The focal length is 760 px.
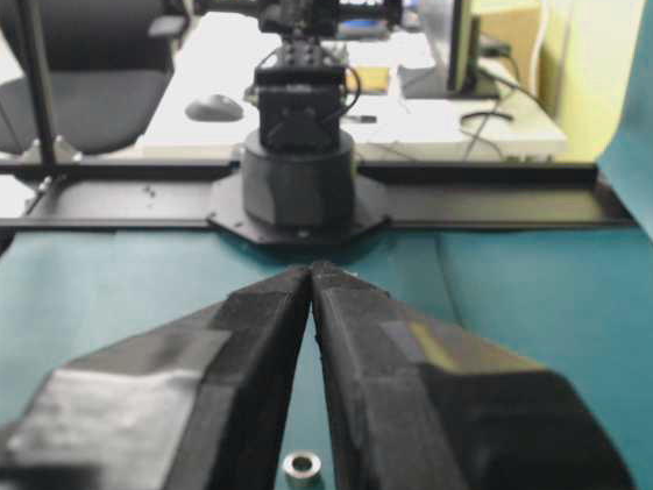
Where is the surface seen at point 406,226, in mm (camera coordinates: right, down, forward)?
(81, -19, 769)

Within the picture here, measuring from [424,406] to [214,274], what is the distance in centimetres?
62.1

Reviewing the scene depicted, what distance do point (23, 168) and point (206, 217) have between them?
0.26 metres

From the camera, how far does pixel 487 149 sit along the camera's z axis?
1.03 meters

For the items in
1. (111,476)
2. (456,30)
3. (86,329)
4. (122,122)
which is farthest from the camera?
(122,122)

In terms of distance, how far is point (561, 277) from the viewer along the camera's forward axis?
2.287 feet

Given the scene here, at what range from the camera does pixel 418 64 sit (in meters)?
1.31

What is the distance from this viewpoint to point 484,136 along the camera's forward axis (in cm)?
103.5

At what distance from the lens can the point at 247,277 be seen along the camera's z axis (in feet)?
2.23

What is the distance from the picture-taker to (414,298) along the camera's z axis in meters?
0.66

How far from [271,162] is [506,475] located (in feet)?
2.04

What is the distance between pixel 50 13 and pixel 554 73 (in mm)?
1315

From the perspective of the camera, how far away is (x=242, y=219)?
2.420ft

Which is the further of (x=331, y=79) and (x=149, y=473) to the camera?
(x=331, y=79)

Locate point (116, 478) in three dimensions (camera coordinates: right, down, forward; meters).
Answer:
(-0.018, 0.020, 0.063)

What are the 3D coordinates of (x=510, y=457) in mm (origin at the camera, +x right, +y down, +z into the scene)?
(16, 18, 66)

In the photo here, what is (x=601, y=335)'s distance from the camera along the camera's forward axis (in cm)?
61.9

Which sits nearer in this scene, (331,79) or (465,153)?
(331,79)

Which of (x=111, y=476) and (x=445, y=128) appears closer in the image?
(x=111, y=476)

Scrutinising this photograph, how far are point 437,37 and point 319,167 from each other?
515 mm

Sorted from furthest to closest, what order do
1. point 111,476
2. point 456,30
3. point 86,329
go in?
point 456,30, point 86,329, point 111,476

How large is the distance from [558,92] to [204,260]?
1550mm

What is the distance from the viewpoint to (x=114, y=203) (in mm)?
809
